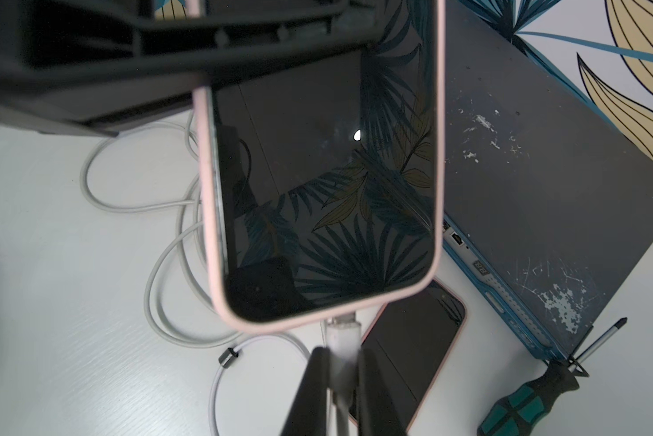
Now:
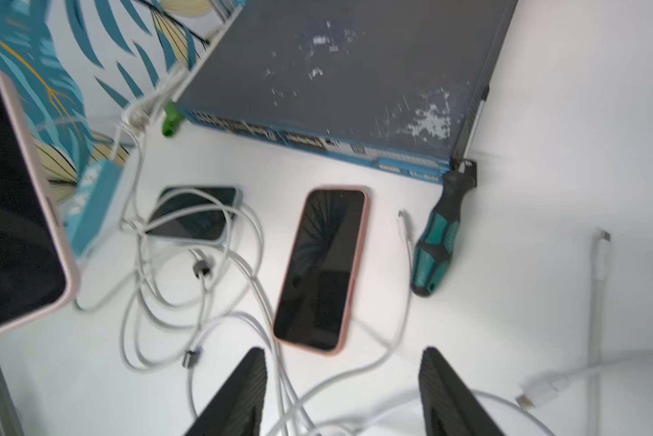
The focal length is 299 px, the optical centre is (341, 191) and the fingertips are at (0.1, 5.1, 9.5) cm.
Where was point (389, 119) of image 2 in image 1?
[528, 271]
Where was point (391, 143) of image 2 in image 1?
[523, 297]
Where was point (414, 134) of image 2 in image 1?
[546, 306]
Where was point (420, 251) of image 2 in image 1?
[508, 416]
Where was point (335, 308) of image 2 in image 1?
[402, 411]
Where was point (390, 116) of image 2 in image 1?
[530, 269]
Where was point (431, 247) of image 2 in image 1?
[520, 420]
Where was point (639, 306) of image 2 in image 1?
out of view
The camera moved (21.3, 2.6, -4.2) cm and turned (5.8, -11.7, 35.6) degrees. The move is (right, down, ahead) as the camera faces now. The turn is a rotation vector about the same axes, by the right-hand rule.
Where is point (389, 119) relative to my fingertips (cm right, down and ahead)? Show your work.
Same point in image 1: (528, 271)
Lens distortion: small
Without the rotation = (528, 271) rotated by (-5.8, 11.7, -35.6) degrees = (652, 149)
Shift in x = 652 - 389 = 263 px
Pixels from centre = 652 - 341 = 311 px
Depth = (focal length * move right - pixels from centre * move ahead) / shift = (299 * 21.3 - 311 * (-4.2)) / 263 = (6368.7 - (-1306.2)) / 263 = 7674.9 / 263 = 29.2 cm
Right of the camera ~ 4.7 cm
Down from the camera ~ -6.6 cm
From the fingertips = (right, down, depth) - fingertips = (4.7, -6.6, 29.2) - (0.1, 5.1, 9.5) = (4.6, -11.7, 19.7) cm
If I closed now, would that point be between the fingertips? no
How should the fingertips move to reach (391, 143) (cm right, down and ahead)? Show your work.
Same point in image 1: (523, 297)
Lens distortion: small
Without the rotation = (523, 297) rotated by (-5.8, 11.7, -35.6) degrees = (669, 177)
Shift in x = 669 - 391 = 278 px
Pixels from centre = 669 - 341 = 328 px
Depth = (focal length * move right - pixels from centre * move ahead) / shift = (299 * 21.3 - 328 * (-4.2)) / 278 = (6368.7 - (-1377.6)) / 278 = 7746.3 / 278 = 27.9 cm
Right of the camera ~ 4.7 cm
Down from the camera ~ -4.2 cm
From the fingertips = (right, down, depth) - fingertips = (4.7, -4.2, 27.9) - (0.1, 5.1, 9.5) = (4.6, -9.3, 18.4) cm
If I closed now, would that point be between the fingertips? no
